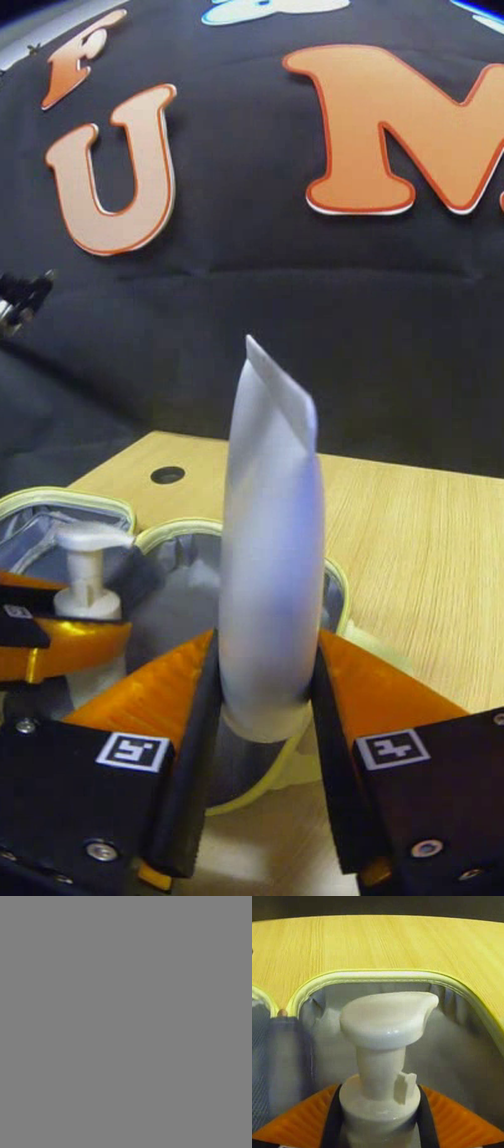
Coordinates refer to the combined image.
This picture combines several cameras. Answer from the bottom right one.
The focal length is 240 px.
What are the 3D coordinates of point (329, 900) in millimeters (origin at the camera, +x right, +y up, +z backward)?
(-108, 293, -435)

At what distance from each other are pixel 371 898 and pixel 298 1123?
503 millimetres

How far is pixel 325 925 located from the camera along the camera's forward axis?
47.5cm

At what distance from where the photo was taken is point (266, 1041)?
0.721ft

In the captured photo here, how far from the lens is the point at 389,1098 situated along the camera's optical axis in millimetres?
108

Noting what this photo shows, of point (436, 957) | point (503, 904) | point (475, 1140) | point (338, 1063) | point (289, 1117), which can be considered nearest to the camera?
point (475, 1140)

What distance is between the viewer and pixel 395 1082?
10.3 centimetres

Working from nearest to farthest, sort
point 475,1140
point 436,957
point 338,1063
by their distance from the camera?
point 475,1140 → point 338,1063 → point 436,957

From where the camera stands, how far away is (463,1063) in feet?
0.855

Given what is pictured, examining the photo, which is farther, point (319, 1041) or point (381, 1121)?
point (319, 1041)

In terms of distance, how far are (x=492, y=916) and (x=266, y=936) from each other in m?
0.600

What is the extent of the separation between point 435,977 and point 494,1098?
17.8 centimetres

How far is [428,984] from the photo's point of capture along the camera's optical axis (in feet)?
0.941

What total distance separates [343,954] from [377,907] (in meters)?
0.174

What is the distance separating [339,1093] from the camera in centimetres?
12.3

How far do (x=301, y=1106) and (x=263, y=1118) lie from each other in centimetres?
9.7

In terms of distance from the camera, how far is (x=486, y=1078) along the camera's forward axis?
23.9cm

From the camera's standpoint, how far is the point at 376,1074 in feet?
0.319

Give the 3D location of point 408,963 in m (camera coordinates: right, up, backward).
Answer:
(0.057, 0.124, -0.422)

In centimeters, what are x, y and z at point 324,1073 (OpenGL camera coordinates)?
(-5.8, -6.5, -24.7)

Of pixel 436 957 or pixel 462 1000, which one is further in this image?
pixel 436 957

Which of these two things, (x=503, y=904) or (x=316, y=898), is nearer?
(x=316, y=898)

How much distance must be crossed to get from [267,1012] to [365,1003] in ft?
0.629
